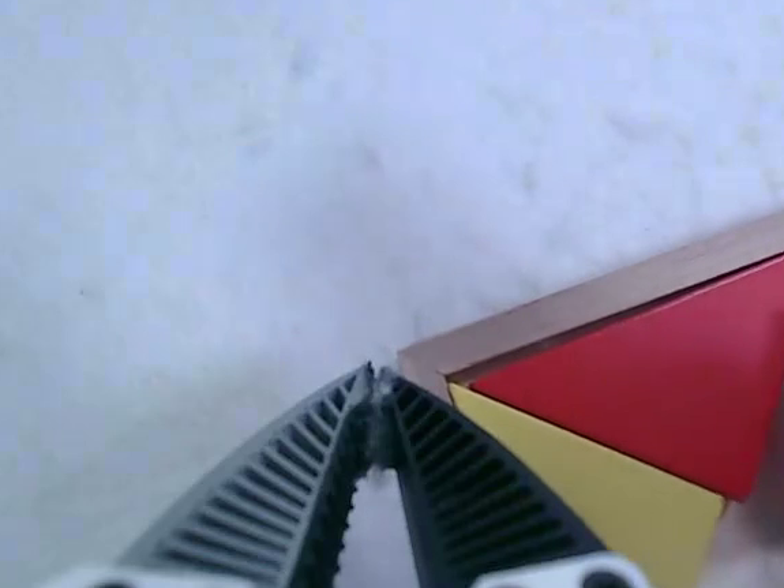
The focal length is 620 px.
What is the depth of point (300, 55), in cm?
16.4
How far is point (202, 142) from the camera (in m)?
0.161
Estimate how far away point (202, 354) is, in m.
0.152
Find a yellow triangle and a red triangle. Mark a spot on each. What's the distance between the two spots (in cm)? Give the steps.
Yellow triangle: pixel (657, 519), depth ≈ 13.4 cm
Red triangle: pixel (675, 385), depth ≈ 14.0 cm
Gap across the image ≈ 2.8 cm
Depth gap = 14.0 - 13.4 = 0.6 cm
Straight-line distance = √(gap across the image² + depth gap²) = √(2.8² + 0.6²) = 2.9 cm
